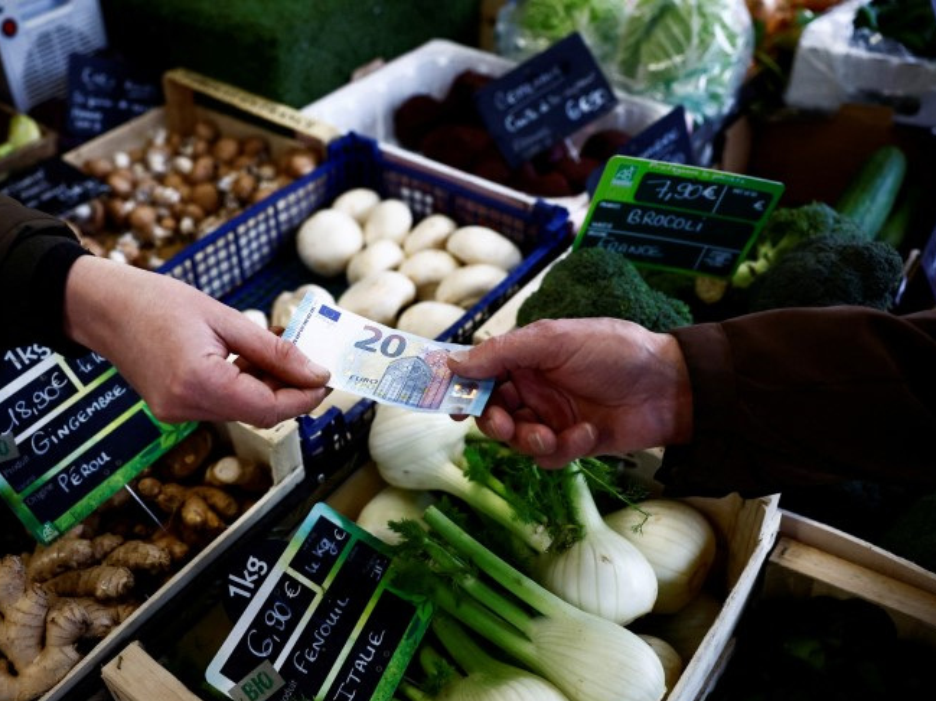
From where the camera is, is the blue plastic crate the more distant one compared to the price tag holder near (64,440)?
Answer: yes
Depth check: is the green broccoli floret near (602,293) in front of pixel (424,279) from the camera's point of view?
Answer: yes
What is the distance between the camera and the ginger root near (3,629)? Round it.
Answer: 70 cm
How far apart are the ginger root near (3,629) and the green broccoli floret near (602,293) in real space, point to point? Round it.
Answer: 47 cm
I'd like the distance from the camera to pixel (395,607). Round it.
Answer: 73 cm
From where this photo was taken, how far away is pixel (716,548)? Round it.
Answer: 79 cm
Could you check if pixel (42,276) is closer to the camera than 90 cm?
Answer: yes
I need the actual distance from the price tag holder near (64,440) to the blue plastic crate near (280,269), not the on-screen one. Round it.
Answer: 43 cm
